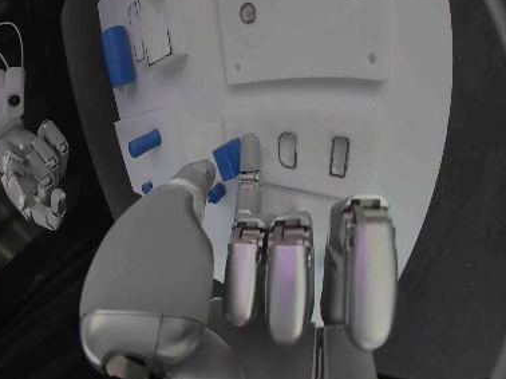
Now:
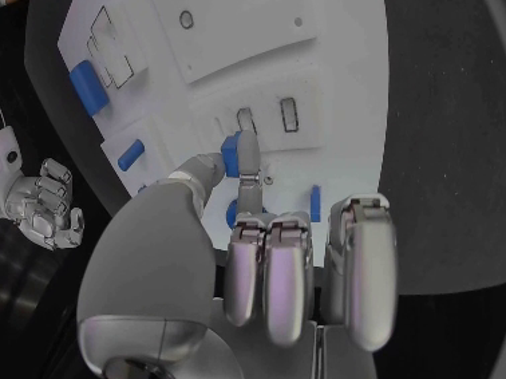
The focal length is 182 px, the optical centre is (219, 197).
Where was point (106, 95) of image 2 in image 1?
[134, 71]
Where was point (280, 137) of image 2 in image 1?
[322, 178]
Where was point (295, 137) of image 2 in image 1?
[339, 183]
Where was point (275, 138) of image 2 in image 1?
[316, 178]
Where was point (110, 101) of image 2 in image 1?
[137, 78]
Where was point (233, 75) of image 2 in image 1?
[285, 93]
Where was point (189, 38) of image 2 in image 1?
[246, 34]
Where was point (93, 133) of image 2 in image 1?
[108, 107]
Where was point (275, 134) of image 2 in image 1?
[317, 173]
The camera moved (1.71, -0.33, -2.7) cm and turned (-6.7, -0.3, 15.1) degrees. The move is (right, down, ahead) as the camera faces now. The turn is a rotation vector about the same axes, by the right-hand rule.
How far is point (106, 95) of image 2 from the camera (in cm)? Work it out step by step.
Match in image 1: (134, 71)
Lens distortion: too large to triangulate
Depth by eye ≈ 19.7 cm
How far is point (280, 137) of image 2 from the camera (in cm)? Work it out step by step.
Match in image 1: (322, 178)
Lens distortion: too large to triangulate
Depth by eye ≈ 14.1 cm
